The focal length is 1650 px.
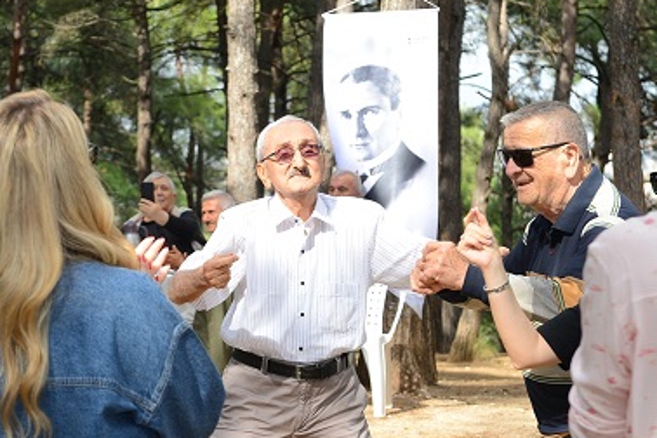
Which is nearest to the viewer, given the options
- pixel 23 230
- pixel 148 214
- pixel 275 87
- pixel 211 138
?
pixel 23 230

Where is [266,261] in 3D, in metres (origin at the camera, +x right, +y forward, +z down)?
(-0.22, 5.84, 0.15)

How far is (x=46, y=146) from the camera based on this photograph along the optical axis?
9.66 ft

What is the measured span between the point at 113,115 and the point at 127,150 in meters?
0.84

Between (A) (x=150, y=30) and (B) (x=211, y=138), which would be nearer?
(A) (x=150, y=30)

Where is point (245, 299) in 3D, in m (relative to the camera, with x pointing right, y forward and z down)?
(-0.29, 5.84, 0.29)

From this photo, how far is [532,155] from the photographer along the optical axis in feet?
15.5

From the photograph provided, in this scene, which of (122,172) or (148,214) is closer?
(148,214)

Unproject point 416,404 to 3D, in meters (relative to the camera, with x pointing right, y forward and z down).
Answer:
(0.74, 13.89, 1.56)

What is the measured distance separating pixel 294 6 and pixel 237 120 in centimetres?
1342

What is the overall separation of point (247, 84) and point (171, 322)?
44.8 ft

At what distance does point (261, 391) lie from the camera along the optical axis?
5.78 meters

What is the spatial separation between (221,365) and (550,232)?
815cm

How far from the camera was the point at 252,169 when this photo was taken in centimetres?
1637

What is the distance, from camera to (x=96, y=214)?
2988 millimetres

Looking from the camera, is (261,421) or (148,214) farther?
(148,214)

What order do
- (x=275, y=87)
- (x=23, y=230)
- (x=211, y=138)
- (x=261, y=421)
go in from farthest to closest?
(x=211, y=138)
(x=275, y=87)
(x=261, y=421)
(x=23, y=230)

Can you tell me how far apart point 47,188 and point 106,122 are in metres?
33.5

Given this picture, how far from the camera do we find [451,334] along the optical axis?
2447 centimetres

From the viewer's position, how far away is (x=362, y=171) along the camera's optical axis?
11.4m

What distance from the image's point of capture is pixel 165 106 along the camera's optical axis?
37.4 meters

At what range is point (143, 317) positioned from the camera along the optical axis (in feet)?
9.71

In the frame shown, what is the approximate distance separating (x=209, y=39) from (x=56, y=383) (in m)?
36.2
